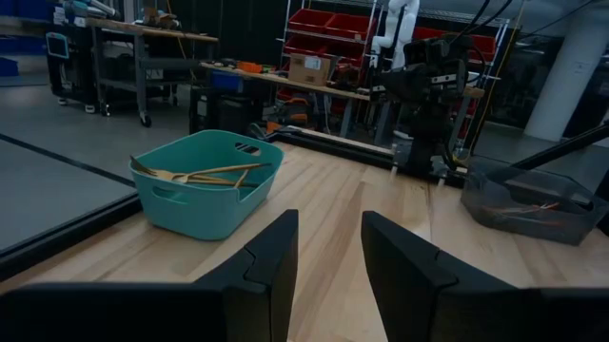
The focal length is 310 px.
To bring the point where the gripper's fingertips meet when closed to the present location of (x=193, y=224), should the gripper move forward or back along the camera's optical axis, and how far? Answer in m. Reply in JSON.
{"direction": "forward", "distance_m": 0.252}

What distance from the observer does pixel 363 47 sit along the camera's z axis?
142.91 inches

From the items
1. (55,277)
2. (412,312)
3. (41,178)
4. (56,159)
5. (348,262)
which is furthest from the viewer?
(56,159)

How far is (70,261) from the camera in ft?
0.99

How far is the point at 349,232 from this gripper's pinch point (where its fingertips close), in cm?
34.6

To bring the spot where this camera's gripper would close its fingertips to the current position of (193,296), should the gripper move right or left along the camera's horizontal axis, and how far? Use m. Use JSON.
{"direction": "left", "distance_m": 0.023}

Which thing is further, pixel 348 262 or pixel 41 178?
pixel 41 178

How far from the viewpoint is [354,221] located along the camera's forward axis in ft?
1.56

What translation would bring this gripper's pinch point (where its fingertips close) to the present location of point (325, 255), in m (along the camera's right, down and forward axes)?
(0.014, 0.083, 0.275)

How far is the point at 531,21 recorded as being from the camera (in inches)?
174.28

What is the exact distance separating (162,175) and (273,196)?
0.18 meters

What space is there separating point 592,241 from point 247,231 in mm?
611

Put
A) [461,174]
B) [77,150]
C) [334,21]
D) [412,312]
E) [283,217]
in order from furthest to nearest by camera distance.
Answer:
[334,21] > [77,150] > [461,174] > [283,217] > [412,312]

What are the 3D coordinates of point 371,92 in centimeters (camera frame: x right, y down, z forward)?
(13.6, -17.0, 64.5)

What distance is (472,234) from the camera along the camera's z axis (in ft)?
1.64

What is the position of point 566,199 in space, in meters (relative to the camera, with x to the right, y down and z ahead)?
(0.467, 0.047, 0.546)

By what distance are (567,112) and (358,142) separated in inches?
205.86

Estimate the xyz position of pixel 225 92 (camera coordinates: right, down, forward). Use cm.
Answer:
(-82.3, -82.3, 311.1)

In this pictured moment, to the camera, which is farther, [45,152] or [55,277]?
[45,152]

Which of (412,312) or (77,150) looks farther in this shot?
(77,150)

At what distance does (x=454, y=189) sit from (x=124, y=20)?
4.13 metres

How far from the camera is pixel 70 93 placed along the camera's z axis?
11.299ft

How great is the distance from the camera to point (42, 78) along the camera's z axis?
427.7 cm

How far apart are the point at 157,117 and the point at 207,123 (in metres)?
1.01

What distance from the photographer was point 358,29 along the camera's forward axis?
151.23 inches

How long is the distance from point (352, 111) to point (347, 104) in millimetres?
200

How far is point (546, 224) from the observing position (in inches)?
20.62
